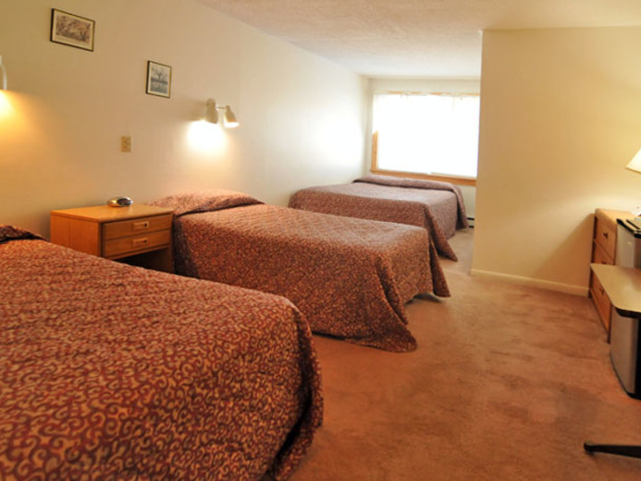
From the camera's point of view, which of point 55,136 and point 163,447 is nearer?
point 163,447

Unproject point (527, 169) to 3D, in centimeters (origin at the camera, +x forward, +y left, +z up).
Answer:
(413, -176, 60)

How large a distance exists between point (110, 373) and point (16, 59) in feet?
7.64

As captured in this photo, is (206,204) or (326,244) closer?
(326,244)

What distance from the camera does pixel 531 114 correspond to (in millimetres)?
4059

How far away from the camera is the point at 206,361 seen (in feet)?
4.21

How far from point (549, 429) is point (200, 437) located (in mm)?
1540

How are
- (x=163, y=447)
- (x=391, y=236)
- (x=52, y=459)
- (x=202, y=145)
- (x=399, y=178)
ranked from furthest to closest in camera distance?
(x=399, y=178) > (x=202, y=145) > (x=391, y=236) > (x=163, y=447) > (x=52, y=459)

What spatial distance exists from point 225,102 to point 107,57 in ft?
4.15

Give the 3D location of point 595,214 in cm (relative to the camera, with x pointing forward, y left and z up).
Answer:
(393, -221, 21)

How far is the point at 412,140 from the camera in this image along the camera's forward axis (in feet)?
23.8

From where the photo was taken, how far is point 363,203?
17.4 ft

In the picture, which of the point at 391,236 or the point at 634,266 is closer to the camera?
the point at 634,266

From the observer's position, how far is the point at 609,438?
6.60 ft

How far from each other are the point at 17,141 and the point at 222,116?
188 centimetres

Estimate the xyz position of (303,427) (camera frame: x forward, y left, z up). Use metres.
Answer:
(1.73, 0.06, -0.68)

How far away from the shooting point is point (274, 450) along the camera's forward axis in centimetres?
160

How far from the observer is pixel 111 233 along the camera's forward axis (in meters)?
2.80

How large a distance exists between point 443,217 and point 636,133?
7.29 feet

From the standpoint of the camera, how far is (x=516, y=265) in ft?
14.0

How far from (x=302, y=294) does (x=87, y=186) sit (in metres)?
1.61

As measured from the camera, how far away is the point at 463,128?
6932mm

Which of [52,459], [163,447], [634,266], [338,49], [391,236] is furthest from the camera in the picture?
[338,49]
